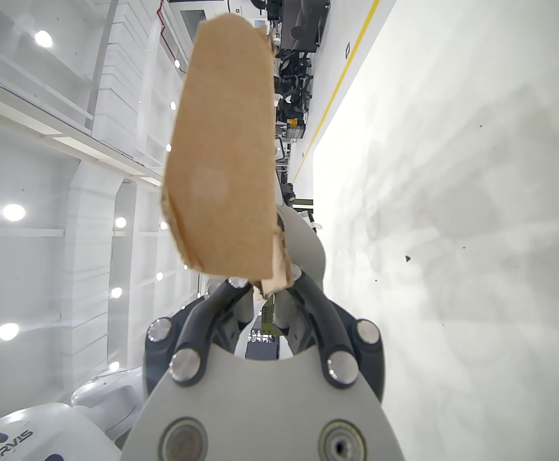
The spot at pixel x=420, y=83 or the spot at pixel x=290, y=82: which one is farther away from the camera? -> The spot at pixel x=290, y=82.
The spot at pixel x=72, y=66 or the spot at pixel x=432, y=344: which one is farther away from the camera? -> The spot at pixel x=72, y=66.
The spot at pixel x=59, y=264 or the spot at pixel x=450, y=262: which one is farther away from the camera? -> The spot at pixel x=59, y=264.
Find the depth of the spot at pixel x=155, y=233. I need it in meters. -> 5.33 m.
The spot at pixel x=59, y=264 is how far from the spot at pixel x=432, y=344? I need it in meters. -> 5.33 m.
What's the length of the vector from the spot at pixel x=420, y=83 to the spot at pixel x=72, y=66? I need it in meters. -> 5.64 m.
